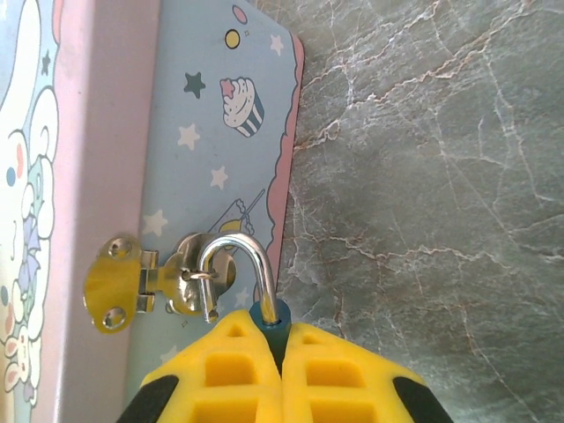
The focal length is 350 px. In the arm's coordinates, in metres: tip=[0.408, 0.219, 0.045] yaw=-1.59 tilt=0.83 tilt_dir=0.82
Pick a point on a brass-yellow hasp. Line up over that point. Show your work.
Brass-yellow hasp: pixel (115, 295)
Going straight down, the gripper lands at: (338, 318)
Offset right in the picture ≈ -0.019 m
Offset up in the picture ≈ 0.015 m
Picture right, in the arm's axes = (cos(yaw), sin(yaw)) = (cos(-1.59), sin(-1.59)) = (-0.019, -1.000)
Picture up, in the arm's axes = (-sin(yaw), cos(yaw)) = (1.000, -0.019)
Move = offset right * picture right + offset up * picture up = -0.019 * (-0.019, -1.000) + 0.015 * (1.000, -0.019) = (0.015, 0.019) m
Goal = tip + move = (0.408, 0.219) + (0.015, 0.019) = (0.423, 0.238) m
Length of the move = sqrt(0.015^2 + 0.019^2) = 0.024 m
Lined up to begin with (within 0.02 m)? 0.024 >= 0.02, so no
